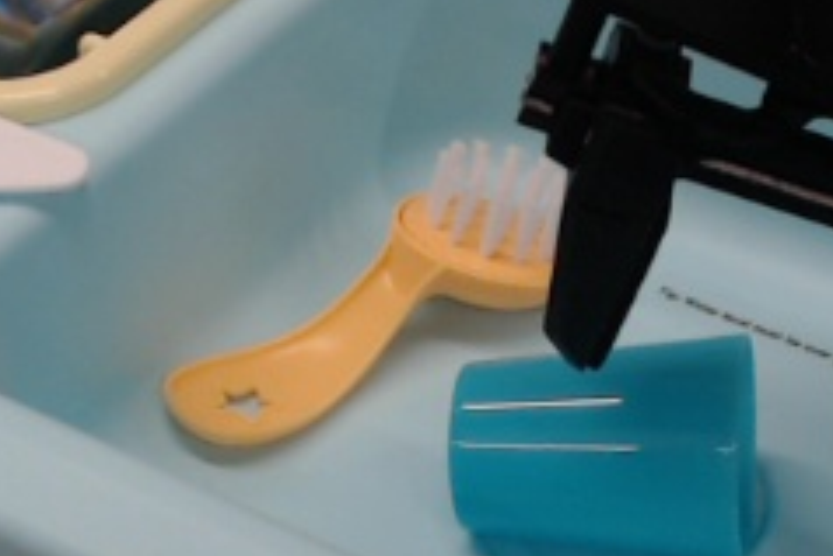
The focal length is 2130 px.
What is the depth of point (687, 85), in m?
0.334
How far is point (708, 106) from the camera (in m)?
0.332
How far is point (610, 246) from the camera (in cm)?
33.3
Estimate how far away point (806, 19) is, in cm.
31.8
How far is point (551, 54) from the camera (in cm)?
32.6
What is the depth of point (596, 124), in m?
0.324
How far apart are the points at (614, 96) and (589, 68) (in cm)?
1.2
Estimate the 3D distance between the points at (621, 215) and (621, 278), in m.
0.013
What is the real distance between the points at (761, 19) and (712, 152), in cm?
2.2
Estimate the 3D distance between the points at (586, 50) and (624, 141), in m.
0.016
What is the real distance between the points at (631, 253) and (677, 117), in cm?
2.2
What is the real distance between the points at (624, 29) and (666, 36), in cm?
0.7
